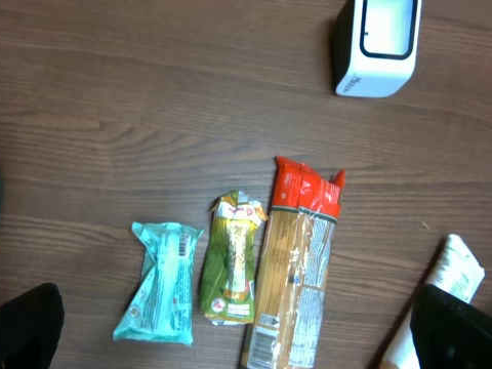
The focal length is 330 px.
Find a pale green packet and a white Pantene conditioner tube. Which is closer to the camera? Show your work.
Pale green packet: pixel (156, 321), depth ≈ 33.9 cm
White Pantene conditioner tube: pixel (457, 275), depth ≈ 42.2 cm
Comparison: 33.9 < 42.2
Closer to the camera: pale green packet
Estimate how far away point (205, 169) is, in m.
0.412
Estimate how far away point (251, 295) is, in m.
0.355
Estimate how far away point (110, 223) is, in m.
0.382
